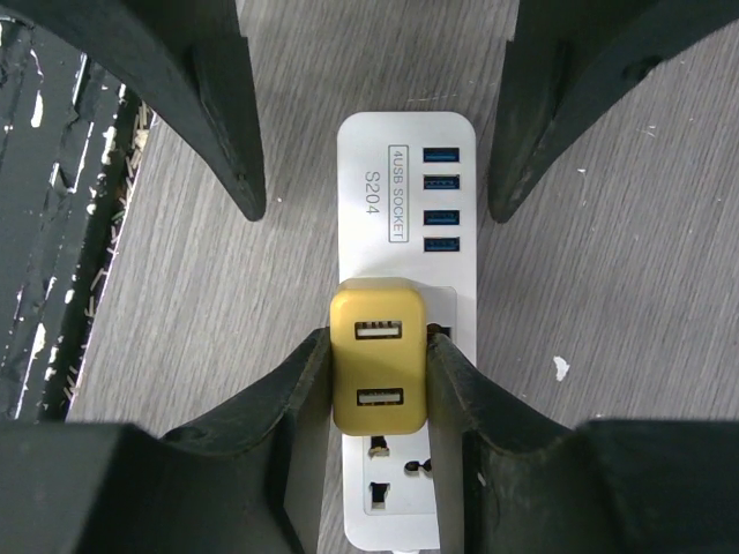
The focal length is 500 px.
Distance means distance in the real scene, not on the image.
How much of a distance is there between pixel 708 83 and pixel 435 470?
194 millimetres

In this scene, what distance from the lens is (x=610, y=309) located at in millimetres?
206

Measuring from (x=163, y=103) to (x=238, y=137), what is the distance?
0.03 m

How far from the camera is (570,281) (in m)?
0.20

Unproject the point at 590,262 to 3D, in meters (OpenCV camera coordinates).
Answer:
(0.093, -0.006, 0.205)

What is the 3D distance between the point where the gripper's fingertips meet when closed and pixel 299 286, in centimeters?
6.6

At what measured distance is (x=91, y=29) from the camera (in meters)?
0.09

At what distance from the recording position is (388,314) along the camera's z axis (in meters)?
0.13

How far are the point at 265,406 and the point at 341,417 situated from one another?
46mm

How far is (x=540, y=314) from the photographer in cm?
20.6

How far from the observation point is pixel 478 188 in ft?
0.67

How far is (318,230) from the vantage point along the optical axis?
205 millimetres

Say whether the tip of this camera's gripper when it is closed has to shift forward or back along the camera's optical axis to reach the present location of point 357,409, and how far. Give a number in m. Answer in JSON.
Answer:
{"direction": "back", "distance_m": 0.018}

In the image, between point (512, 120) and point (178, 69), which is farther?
point (512, 120)

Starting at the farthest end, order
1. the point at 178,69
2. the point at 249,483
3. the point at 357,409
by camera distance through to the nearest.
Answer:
1. the point at 357,409
2. the point at 178,69
3. the point at 249,483

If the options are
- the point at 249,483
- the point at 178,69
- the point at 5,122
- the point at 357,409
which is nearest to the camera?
the point at 249,483

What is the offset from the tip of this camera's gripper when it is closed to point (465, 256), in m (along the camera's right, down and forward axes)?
(0.031, -0.027, 0.025)

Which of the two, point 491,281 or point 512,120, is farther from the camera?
point 491,281

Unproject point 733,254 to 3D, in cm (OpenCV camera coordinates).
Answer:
(15.5, -1.0, 20.5)

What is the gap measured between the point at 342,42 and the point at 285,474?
17.3 cm

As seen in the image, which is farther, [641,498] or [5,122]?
[5,122]

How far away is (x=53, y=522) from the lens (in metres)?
0.03

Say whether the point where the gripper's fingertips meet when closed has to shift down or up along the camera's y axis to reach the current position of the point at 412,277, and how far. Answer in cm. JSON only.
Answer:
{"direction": "up", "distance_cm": 2.0}

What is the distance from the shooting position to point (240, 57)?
0.15m

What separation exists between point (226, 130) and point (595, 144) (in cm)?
14.9

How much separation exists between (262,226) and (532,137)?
0.372 feet

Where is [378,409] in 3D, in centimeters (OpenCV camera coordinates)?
(0.2, 3.5, 13.1)
